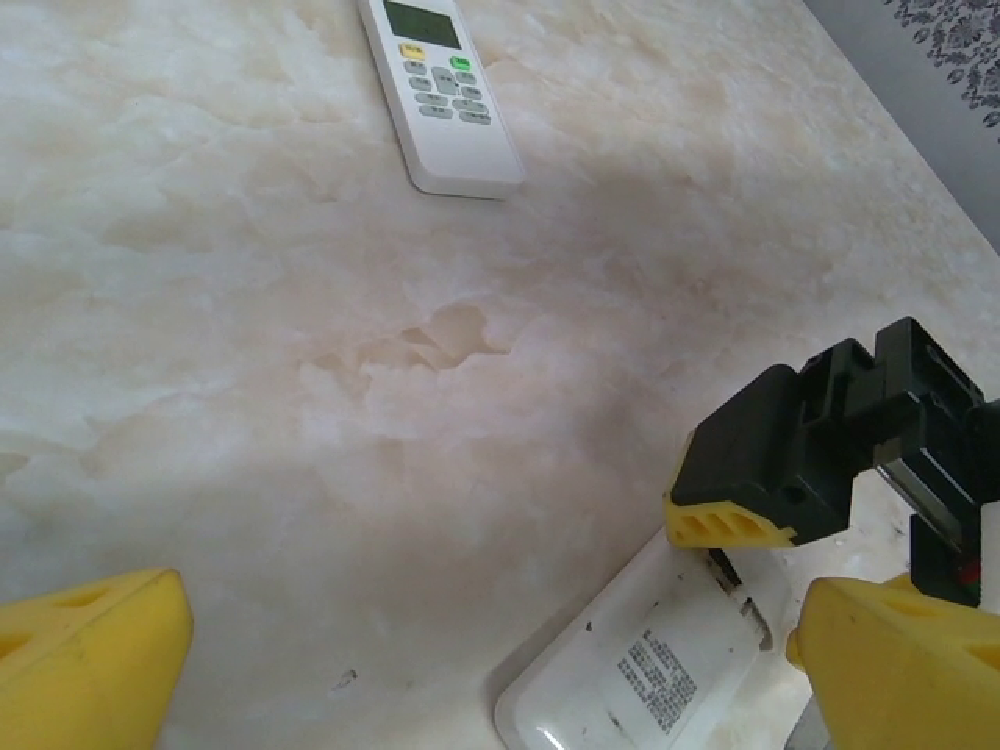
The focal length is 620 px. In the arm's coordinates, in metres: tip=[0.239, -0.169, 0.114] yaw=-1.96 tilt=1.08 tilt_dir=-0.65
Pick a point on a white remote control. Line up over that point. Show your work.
White remote control: at (457, 144)
Going straight down, the gripper lands at: (331, 677)
Offset right in the picture ≈ 0.019 m
Offset up in the picture ≈ 0.217 m
Picture right, in the arm's axes = (cos(yaw), sin(yaw)) = (cos(-1.96), sin(-1.96)) = (-0.379, -0.925)
Picture up, in the arm's axes = (-sin(yaw), cos(yaw)) = (0.925, -0.379)
Move = offset right × picture right + offset up × picture up = 0.019 × (-0.379, -0.925) + 0.217 × (0.925, -0.379) = (0.194, -0.100) m
Goal = tip + move = (0.239, -0.169) + (0.194, -0.100) = (0.433, -0.269) m
Distance to move = √(0.194² + (-0.100)²) = 0.218 m
Lined up already (within 0.02 m)? 0.218 ≥ 0.02, so no
